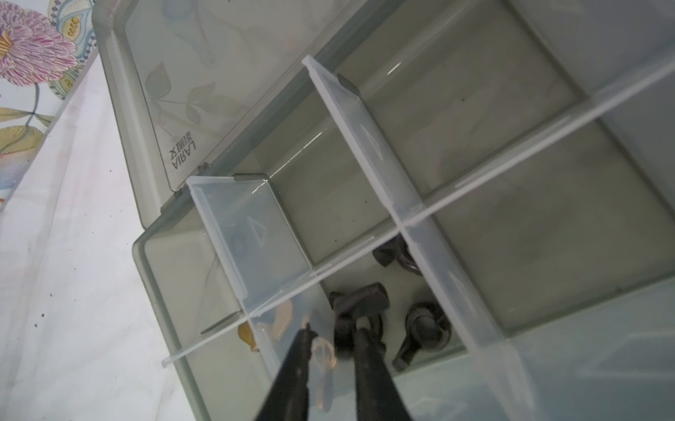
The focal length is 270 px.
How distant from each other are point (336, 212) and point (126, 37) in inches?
8.75

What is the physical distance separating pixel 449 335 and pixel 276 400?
9.5 centimetres

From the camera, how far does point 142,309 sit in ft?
0.81

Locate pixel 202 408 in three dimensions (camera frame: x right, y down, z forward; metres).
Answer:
(-0.073, 0.099, 0.151)

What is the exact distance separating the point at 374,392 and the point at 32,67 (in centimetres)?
42.8

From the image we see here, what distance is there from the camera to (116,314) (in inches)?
10.44

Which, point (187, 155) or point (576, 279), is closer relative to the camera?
point (576, 279)

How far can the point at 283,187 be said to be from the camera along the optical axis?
165 mm

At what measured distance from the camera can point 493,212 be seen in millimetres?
122

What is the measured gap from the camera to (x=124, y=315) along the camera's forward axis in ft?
0.85

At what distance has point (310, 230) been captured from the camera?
16.1 cm

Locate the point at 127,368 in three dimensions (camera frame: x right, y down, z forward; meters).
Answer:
(-0.203, 0.142, 0.266)

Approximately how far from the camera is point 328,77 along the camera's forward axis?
0.10 metres

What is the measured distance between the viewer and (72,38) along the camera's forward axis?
26.0 cm

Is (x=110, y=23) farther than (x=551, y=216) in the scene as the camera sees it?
Yes

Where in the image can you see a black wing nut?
(365, 298)

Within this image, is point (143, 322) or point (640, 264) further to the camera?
point (143, 322)

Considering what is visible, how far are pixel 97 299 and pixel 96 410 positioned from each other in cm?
11.9
